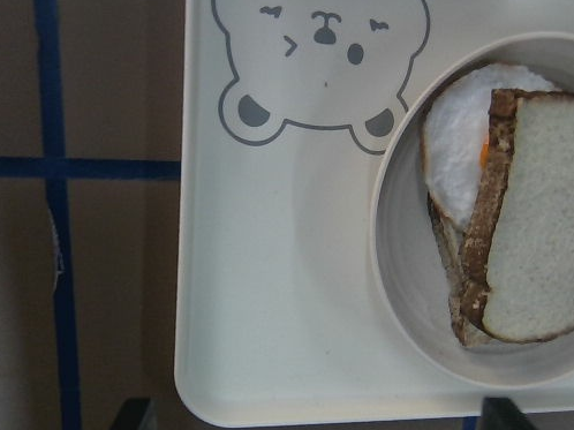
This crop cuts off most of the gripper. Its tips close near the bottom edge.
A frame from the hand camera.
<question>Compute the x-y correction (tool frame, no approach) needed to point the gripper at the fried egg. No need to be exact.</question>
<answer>right 8 centimetres; up 9 centimetres</answer>
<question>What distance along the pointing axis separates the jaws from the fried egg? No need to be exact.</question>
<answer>~11 centimetres</answer>
